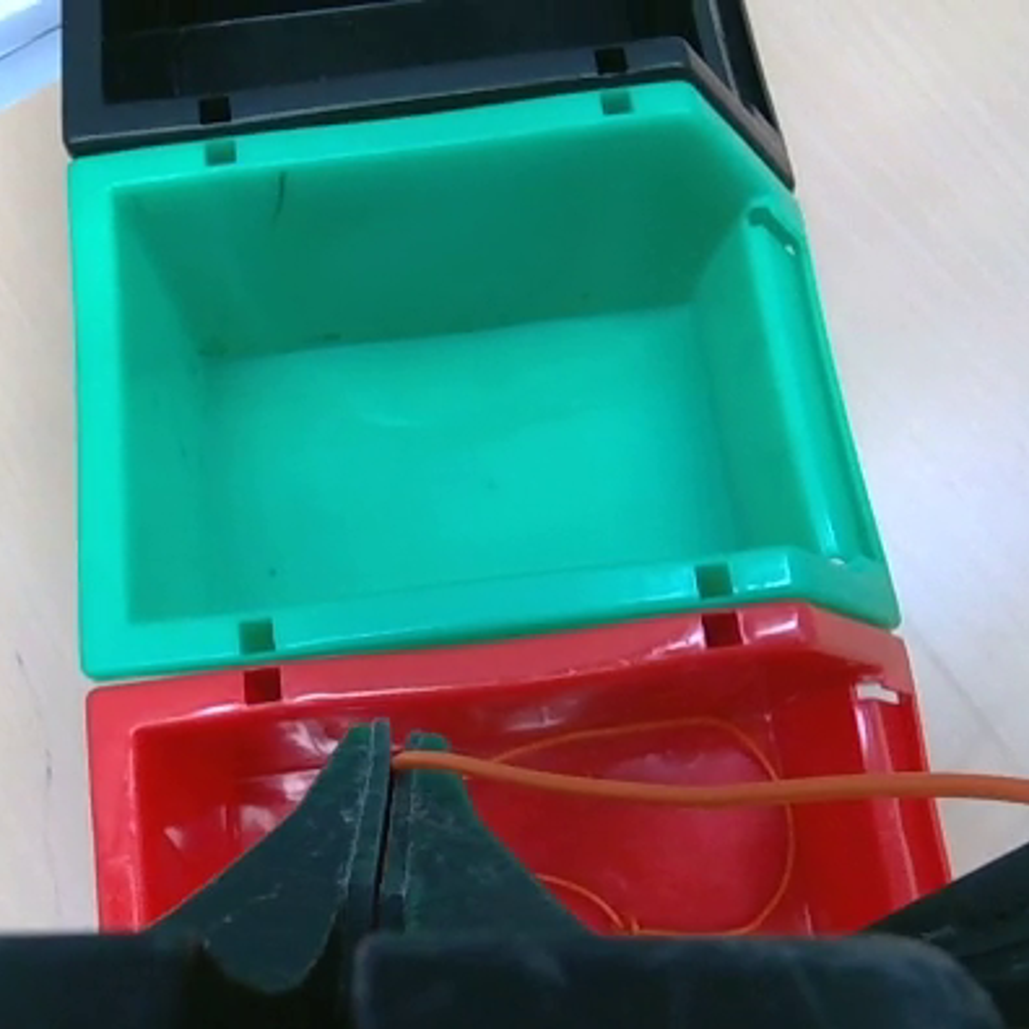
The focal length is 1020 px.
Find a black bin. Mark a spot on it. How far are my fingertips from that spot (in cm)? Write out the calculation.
Where the fingertips would meet: at (398, 749), depth ~ 14.9 cm
Black bin: at (152, 71), depth ~ 24.9 cm
Forward = object depth - fingertip depth = 24.9 - 14.9 = 10.0 cm
Right of the fingertips ~ -6.5 cm
Down from the fingertips ~ -15.6 cm
Distance = sqrt(forward**2 + right**2 + down**2) = sqrt(10.0**2 + (-6.5)**2 + (-15.6)**2) = 19.6 cm
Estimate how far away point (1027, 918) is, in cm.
9.2
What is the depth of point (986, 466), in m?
0.29
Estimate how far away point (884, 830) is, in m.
0.22
